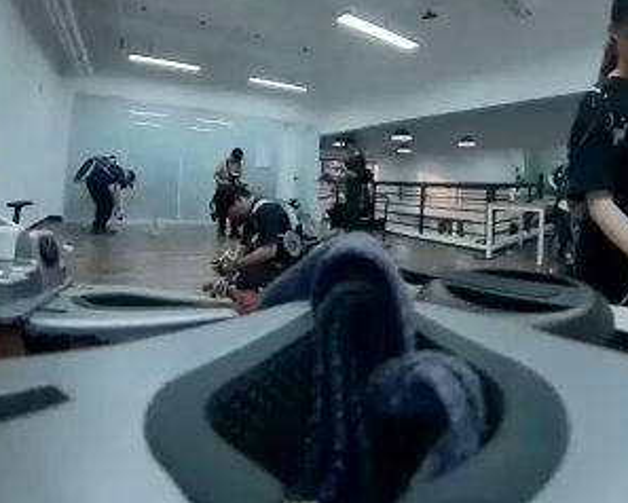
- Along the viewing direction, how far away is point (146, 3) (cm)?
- 391.7 cm
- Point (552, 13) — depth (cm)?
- 287.2 cm
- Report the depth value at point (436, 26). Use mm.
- 3994 mm
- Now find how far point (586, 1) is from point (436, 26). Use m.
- 2.380 m
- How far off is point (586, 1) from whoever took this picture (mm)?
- 2355 mm
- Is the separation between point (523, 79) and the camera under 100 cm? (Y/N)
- N
